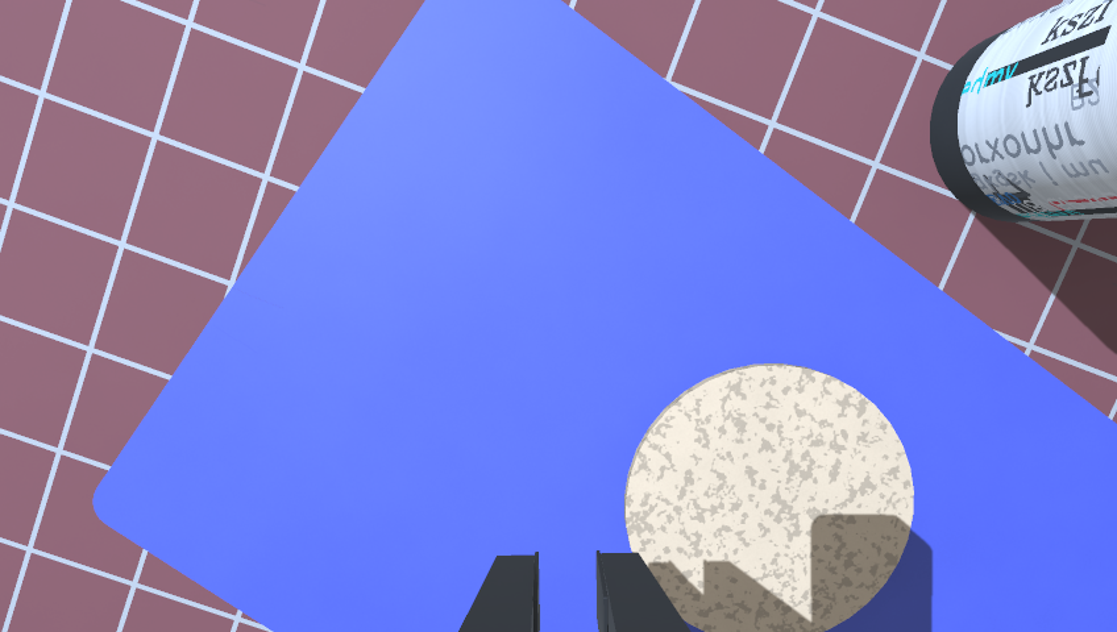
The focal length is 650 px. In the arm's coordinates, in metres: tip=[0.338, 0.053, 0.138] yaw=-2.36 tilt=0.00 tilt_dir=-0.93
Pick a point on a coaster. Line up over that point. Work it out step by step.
Coaster: at (769, 500)
Going straight down, the gripper lands at: (558, 433)
Error right in the picture ≈ 0.073 m
Error up in the picture ≈ -0.024 m
Picture right, in the arm's axes = (cos(yaw), sin(yaw)) = (cos(-2.36), sin(-2.36)) = (-0.710, -0.704)
Picture up, in the arm's axes = (-sin(yaw), cos(yaw)) = (0.704, -0.710)
Move = error right × picture right + error up × picture up = 0.073 × (-0.710, -0.704) + (-0.024) × (0.704, -0.710) = (-0.069, -0.034) m
Goal = tip + move = (0.338, 0.053) + (-0.069, -0.034) = (0.269, 0.019) m
Distance to move = √((-0.069)² + (-0.034)²) = 0.077 m
Lined up before the move (within 0.02 m)? 0.077 ≥ 0.02, so no
